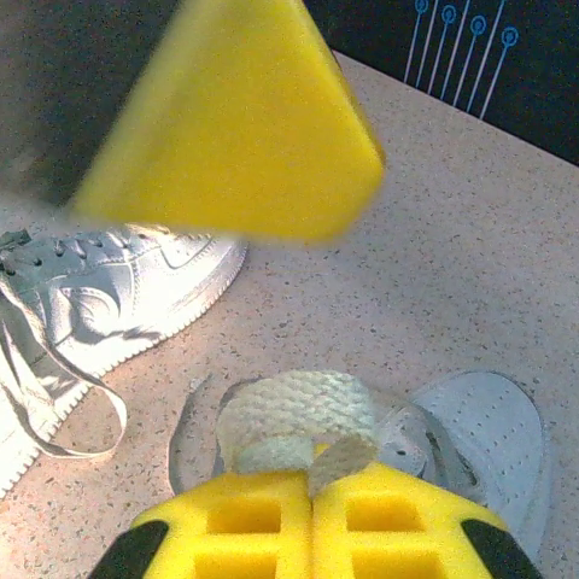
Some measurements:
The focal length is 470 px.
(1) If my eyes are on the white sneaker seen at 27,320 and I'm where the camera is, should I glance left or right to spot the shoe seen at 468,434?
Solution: right
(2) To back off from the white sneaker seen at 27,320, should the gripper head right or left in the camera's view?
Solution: right
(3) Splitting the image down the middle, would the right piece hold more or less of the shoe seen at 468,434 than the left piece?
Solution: more
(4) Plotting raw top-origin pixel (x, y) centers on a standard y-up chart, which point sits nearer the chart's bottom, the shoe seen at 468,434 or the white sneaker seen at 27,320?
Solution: the white sneaker
